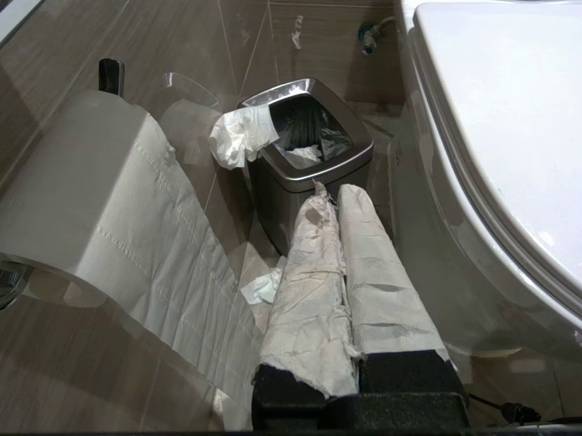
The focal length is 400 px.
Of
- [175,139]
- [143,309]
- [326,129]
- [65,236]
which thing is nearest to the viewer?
[65,236]

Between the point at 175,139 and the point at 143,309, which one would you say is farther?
the point at 175,139

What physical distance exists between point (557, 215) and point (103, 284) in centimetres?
36.8

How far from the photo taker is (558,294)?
1.072ft

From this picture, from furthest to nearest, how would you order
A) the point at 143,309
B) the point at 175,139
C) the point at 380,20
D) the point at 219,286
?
the point at 380,20 > the point at 175,139 > the point at 219,286 > the point at 143,309

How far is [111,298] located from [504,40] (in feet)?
1.757

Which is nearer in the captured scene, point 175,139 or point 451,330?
point 175,139

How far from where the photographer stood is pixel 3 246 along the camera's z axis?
166 mm

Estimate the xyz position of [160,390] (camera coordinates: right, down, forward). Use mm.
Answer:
(-164, 218, 492)

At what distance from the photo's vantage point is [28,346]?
269 mm

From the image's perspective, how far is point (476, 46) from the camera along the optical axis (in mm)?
487

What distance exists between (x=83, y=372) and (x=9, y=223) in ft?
0.702

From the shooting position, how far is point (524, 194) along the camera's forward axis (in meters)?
0.361

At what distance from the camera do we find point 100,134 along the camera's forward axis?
0.204 metres

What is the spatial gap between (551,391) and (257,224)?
65.0cm

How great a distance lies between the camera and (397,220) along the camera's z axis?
803 mm

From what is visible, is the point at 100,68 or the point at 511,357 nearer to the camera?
the point at 100,68

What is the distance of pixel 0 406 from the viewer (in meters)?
0.249

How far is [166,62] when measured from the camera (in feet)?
1.408

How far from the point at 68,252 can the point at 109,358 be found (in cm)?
24.4

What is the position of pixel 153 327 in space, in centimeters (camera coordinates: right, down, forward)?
(-8.1, 6.4, 23.1)

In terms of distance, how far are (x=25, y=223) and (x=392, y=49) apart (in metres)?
0.941

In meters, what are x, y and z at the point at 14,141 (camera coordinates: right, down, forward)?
(-0.172, -0.048, 0.246)
